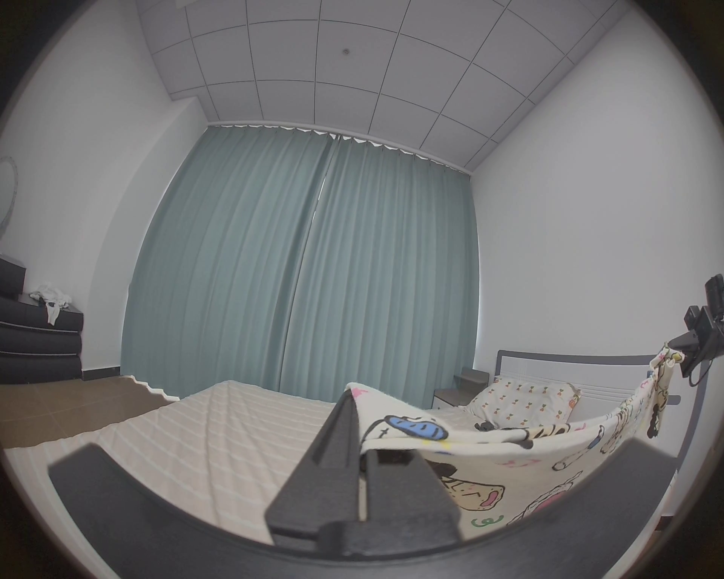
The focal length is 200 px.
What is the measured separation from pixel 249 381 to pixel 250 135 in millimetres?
2480

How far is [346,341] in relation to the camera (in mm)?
1446

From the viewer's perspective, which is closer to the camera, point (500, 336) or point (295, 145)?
point (500, 336)

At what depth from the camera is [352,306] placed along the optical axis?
1.504m

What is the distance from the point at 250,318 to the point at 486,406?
174.2 centimetres

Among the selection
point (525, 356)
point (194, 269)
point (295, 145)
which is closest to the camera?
point (525, 356)

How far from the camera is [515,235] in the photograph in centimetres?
136.3

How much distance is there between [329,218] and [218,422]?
5.128ft

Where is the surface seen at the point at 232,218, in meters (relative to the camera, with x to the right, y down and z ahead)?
(-1.111, -0.612, 1.449)

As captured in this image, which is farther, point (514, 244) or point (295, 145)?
point (295, 145)

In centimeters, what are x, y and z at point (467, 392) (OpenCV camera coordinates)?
(93.1, 91.0, 146.5)

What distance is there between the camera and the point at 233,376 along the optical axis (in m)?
1.233

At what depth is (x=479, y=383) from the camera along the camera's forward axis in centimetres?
133.5

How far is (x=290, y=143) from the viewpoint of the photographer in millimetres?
1698

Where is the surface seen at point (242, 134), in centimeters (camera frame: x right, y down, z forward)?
(-134.7, -175.2, 163.0)

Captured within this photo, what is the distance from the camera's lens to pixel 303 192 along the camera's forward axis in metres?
1.604

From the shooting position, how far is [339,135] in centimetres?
183.1

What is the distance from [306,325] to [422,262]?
1118 mm

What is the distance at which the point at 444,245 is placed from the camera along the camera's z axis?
5.869 feet

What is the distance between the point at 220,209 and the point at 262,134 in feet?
3.430

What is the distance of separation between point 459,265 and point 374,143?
1650 millimetres

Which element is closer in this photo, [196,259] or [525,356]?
[525,356]

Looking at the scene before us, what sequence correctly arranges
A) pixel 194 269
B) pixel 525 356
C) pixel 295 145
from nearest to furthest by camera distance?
pixel 525 356, pixel 194 269, pixel 295 145
